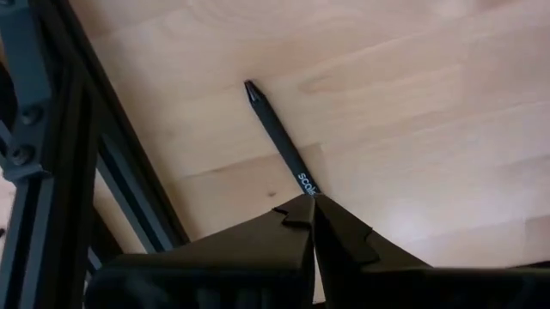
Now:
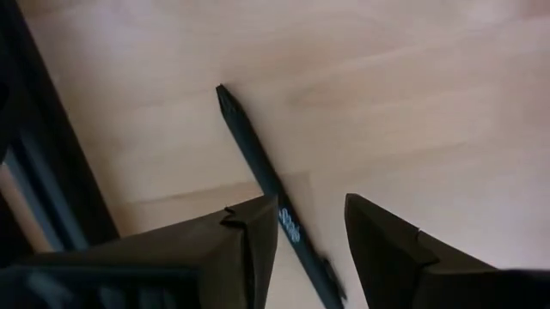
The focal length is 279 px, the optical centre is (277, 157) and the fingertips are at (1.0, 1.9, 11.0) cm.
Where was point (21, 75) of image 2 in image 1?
[94, 86]
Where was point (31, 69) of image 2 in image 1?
[99, 80]
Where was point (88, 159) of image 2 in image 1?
[144, 147]
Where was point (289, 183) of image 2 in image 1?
[305, 153]
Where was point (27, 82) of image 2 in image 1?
[98, 91]
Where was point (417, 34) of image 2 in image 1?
[397, 29]
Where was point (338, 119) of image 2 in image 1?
[340, 100]
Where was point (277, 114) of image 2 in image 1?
[292, 100]
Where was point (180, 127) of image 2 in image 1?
[216, 115]
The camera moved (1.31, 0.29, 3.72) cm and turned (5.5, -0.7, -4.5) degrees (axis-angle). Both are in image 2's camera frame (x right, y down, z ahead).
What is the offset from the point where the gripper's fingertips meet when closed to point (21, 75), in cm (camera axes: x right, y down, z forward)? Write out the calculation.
Same point in image 1: (94, 86)
Lens distortion: small
Without the rotation = (94, 86) rotated by (-5.5, 0.7, 4.5) degrees = (108, 101)
Disparity in x = 108 - 21 = 87 px
Pixels from centre = 108 - 277 = -169 px
Depth = (focal length · move right - pixels from centre · move ahead) / disparity = (279 · 1.31 - (-169) · 3.72) / 87 = (365.49 - (-628.68)) / 87 = 994.17 / 87 = 11.4 cm
Right of the camera = (x - centre x) · depth / focal length = (21 - 277) · 11.4 / 279 = -10.5 cm
Down from the camera = (y - centre y) · depth / focal length = (75 - 157) · 11.4 / 279 = -3.4 cm
Offset = (right, down, depth) - fingertips = (-10.5, -3.4, 11.4) - (1.0, 1.9, 11.0) = (-11.5, -5.3, 0.4) cm
Between the fingers? no
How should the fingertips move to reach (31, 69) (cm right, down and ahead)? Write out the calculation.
Same point in image 1: (99, 80)
Lens distortion: small
Without the rotation = (99, 80) rotated by (-5.5, 0.7, 4.5) degrees = (113, 96)
Disparity in x = 113 - 31 = 82 px
Pixels from centre = 113 - 277 = -164 px
Depth = (focal length · move right - pixels from centre · move ahead) / disparity = (279 · 1.31 - (-164) · 3.72) / 82 = (365.49 - (-610.08)) / 82 = 975.57 / 82 = 11.9 cm
Right of the camera = (x - centre x) · depth / focal length = (31 - 277) · 11.9 / 279 = -10.5 cm
Down from the camera = (y - centre y) · depth / focal length = (69 - 157) · 11.9 / 279 = -3.8 cm
Offset = (right, down, depth) - fingertips = (-10.5, -3.8, 11.9) - (1.0, 1.9, 11.0) = (-11.5, -5.7, 0.9) cm
Between the fingers? no
